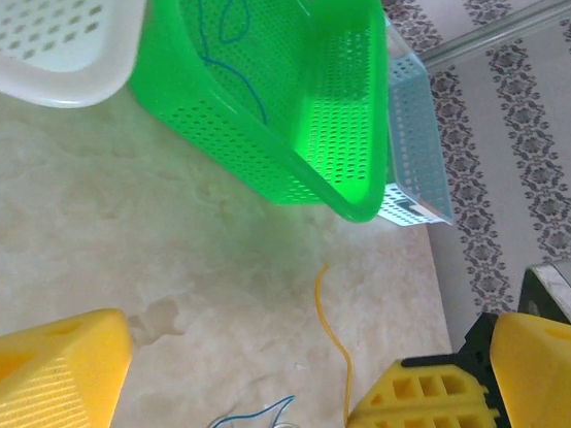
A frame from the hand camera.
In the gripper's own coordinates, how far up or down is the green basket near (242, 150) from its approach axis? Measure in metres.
0.039 m down
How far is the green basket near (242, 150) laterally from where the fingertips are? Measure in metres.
0.051 m to the left
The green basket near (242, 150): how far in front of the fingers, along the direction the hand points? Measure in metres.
approx. 0.215 m
